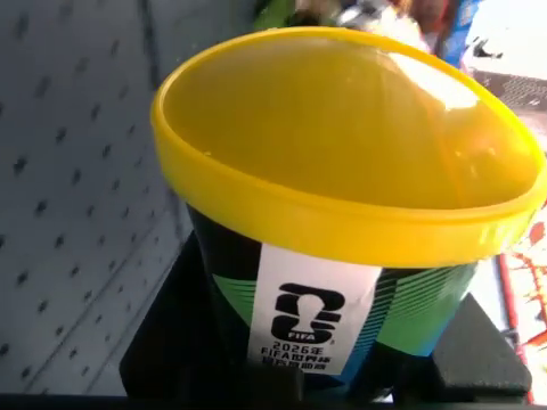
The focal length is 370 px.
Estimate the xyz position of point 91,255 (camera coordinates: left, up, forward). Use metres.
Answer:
(0.102, -0.028, 0.206)

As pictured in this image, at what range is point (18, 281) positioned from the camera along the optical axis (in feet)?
0.532

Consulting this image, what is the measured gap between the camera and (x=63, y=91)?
154 mm

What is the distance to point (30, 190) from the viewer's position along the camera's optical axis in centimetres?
15.3

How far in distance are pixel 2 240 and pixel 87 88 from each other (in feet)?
0.241

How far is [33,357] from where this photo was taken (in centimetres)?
18.0

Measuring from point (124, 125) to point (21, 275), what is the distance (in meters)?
0.090

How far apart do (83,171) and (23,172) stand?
3.5 centimetres

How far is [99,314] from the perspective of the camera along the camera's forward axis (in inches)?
8.99

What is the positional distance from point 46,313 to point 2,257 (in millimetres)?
46

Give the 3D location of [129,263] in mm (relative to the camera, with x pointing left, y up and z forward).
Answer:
(97, -40, 248)

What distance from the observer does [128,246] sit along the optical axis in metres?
0.241

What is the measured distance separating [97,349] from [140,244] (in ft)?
0.234

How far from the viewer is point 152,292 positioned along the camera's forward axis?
0.959 feet

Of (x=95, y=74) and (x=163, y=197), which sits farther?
(x=163, y=197)

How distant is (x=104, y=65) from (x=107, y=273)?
4.85 inches

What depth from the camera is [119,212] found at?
0.727ft

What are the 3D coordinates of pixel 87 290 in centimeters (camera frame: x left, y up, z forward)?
(10.7, -4.9, 21.1)

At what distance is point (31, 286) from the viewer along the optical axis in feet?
0.552

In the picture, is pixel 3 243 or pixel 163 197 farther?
pixel 163 197
